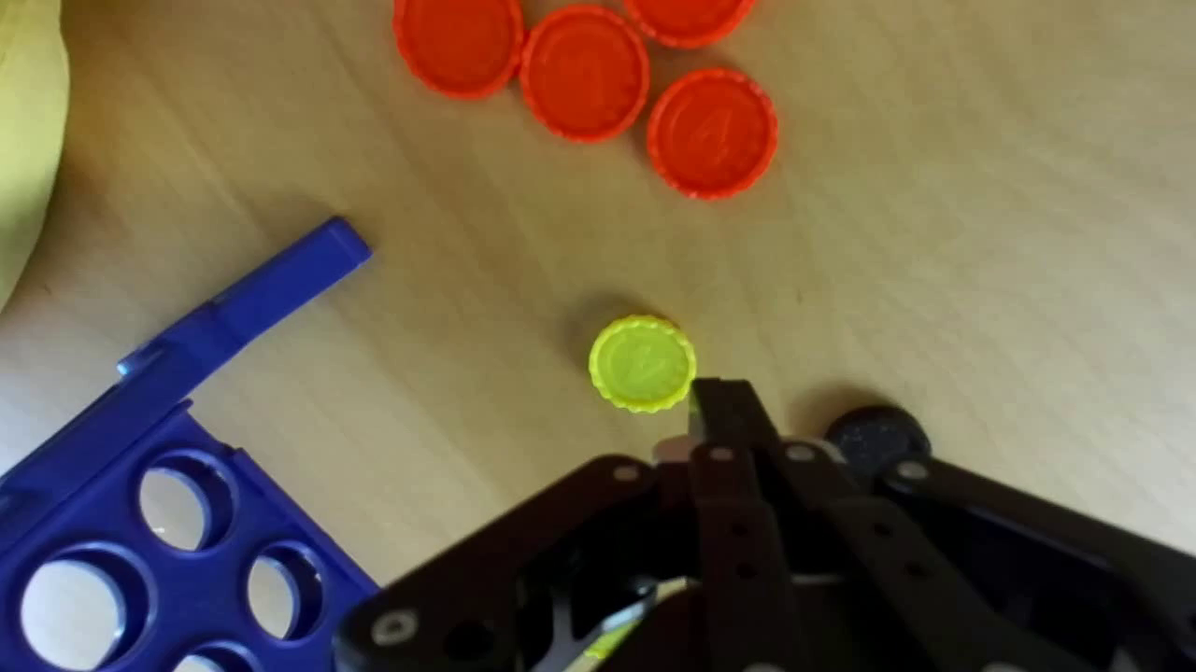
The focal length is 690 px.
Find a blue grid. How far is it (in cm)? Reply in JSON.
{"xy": [186, 584], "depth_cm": 16.0}
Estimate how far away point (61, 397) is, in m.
0.250
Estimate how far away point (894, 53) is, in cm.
16.0
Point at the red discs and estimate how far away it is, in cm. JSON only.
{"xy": [587, 76], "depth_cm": 16.5}
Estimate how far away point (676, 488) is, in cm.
12.6
